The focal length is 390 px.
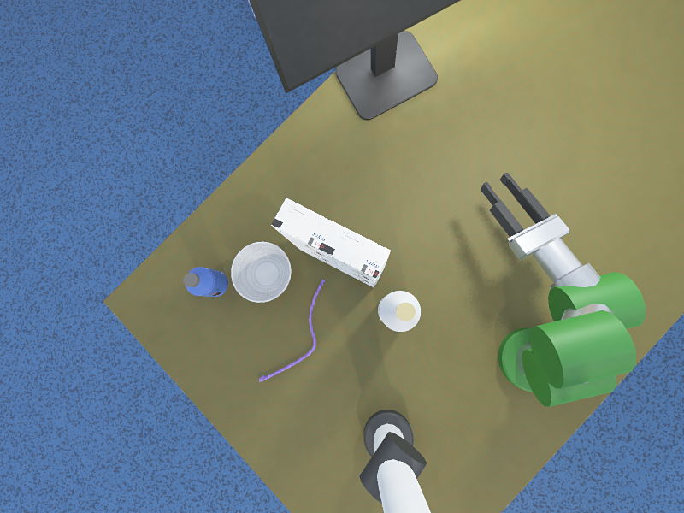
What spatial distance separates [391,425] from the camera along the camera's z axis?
84.0cm

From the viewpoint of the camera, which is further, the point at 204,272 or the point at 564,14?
the point at 564,14

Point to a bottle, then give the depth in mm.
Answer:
(401, 311), 615 mm

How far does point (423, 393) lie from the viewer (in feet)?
2.898

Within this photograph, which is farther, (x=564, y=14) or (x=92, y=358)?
(x=92, y=358)

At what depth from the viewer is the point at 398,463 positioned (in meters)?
0.640

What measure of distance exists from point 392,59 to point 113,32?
65.27 inches

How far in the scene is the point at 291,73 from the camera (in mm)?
793

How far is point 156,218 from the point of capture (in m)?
1.742

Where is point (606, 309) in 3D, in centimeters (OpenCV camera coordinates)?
(44.8, 9.0, 66.0)

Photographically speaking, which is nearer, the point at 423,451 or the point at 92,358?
the point at 423,451

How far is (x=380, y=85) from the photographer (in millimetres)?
977

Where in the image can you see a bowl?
(261, 272)

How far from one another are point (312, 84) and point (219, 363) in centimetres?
134.9

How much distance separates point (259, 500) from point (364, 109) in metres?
1.512

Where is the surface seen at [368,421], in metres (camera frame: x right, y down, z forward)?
(0.059, 0.363, 0.855)

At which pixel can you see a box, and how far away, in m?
(331, 242), 0.651 m

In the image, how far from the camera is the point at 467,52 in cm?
98.2

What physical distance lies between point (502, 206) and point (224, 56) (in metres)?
1.596

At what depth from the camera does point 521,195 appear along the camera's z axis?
2.603 feet
